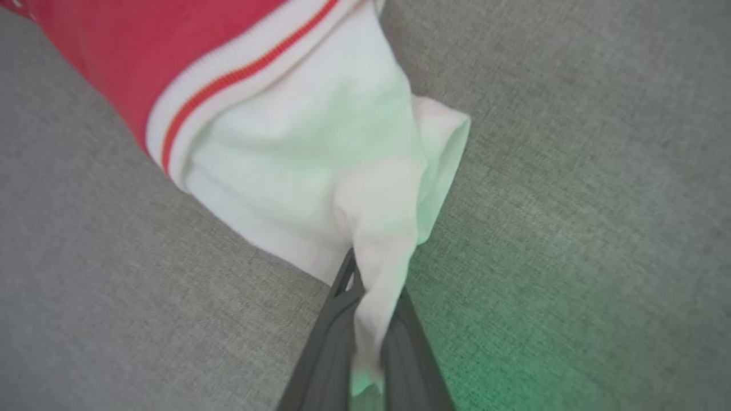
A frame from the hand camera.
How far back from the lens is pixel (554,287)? approximately 9.4 centimetres
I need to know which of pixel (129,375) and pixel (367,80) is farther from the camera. pixel (129,375)
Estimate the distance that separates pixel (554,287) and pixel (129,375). approximately 16.4 centimetres
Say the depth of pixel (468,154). approximately 10.1 centimetres
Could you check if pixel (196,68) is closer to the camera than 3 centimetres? nope
